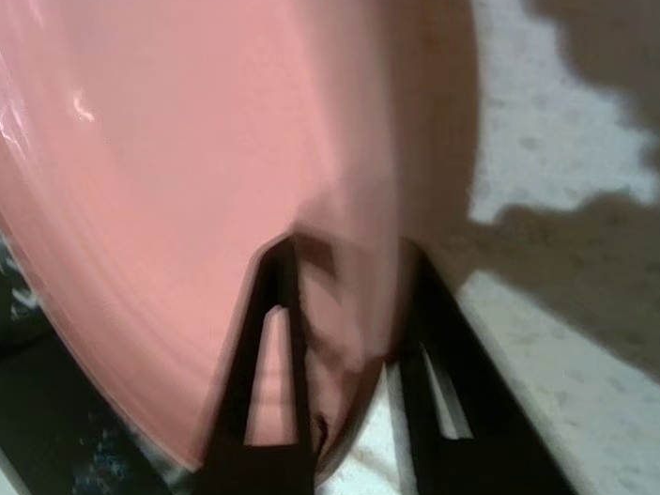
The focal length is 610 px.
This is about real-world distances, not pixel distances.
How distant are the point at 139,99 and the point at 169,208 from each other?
0.032m

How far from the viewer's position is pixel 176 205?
176 millimetres

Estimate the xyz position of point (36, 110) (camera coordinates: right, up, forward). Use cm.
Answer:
(-9.5, 4.4, 19.5)

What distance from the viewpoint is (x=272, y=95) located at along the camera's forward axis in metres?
0.138

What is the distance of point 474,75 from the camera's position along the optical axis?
120 mm

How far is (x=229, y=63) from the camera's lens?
0.466ft

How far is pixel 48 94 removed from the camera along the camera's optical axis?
0.623 ft

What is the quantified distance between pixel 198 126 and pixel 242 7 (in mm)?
36

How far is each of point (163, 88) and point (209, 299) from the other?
0.062 m

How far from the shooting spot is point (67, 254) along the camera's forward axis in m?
0.212

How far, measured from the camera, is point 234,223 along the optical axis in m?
0.163

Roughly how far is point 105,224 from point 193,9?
0.085 meters

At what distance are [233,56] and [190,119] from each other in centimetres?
2.5

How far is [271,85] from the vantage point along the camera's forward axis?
13.7 cm

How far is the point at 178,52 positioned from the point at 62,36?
4.8 cm

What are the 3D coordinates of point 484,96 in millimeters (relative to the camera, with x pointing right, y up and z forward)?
(29, 29, 120)

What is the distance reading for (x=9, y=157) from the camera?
20.9cm

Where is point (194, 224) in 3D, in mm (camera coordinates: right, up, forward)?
(-39, 7, 174)
